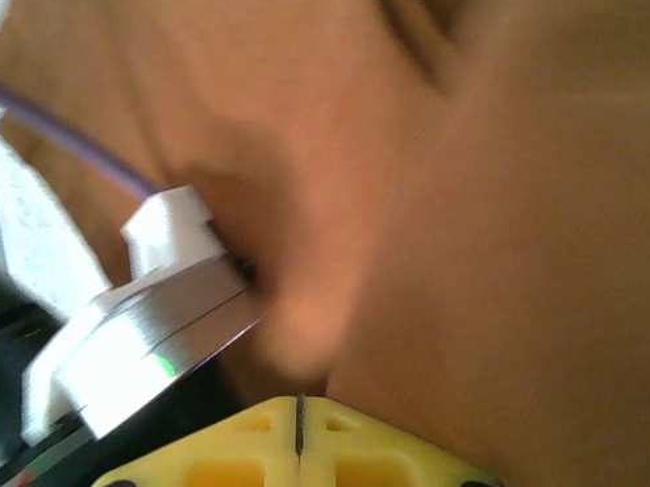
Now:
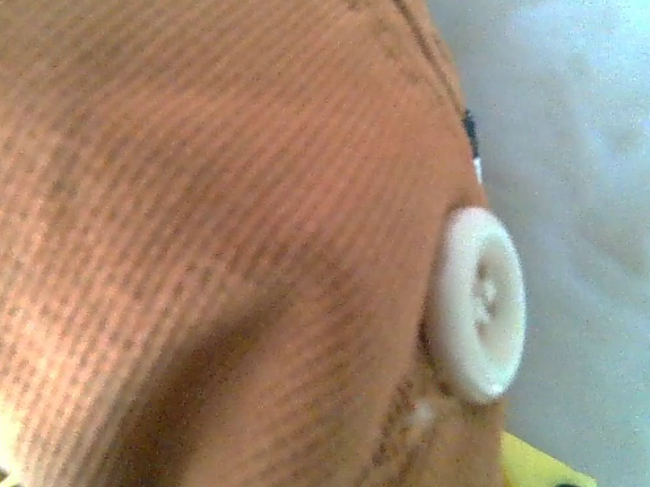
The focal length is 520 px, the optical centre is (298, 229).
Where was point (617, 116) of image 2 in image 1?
out of view
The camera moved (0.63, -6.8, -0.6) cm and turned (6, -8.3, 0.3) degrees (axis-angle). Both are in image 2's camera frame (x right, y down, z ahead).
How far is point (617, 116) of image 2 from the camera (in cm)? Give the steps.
In image 1: out of view, so can't triangulate
Depth ≈ 8.6 cm
